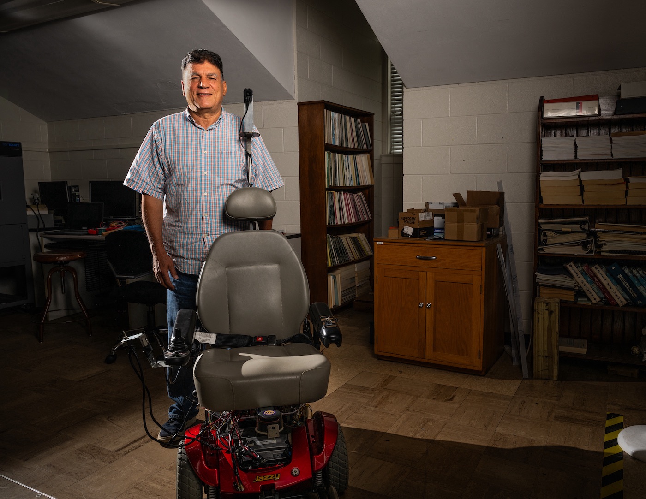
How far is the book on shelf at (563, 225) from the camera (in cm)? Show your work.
Edge pixels: (538, 225), (589, 223)
True size ≈ 29.8 cm
Size in pixels = sqrt((589 - 538)^2 + (225 - 223)^2) = 51 px
Focal length ≈ 520 px
Depth = focal length * true size / size in pixels = 520 * 29.8 / 51 = 303.8 cm
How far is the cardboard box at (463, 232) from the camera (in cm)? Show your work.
Edge pixels: (444, 231), (486, 232)
True size ≈ 23.2 cm
Size in pixels = sqrt((486 - 444)^2 + (232 - 231)^2) = 42 px
Depth = focal length * true size / size in pixels = 520 * 23.2 / 42 = 287.2 cm
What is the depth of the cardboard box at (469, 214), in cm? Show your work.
Edge pixels: (445, 214), (487, 215)
True size ≈ 23.5 cm
Size in pixels = sqrt((487 - 445)^2 + (215 - 214)^2) = 42 px
Depth = focal length * true size / size in pixels = 520 * 23.5 / 42 = 291.0 cm
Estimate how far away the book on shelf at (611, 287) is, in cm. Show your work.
Edge pixels: (594, 265), (624, 304)
True size ≈ 28.4 cm
Size in pixels = sqrt((624 - 594)^2 + (304 - 265)^2) = 49 px
Depth = focal length * true size / size in pixels = 520 * 28.4 / 49 = 301.4 cm
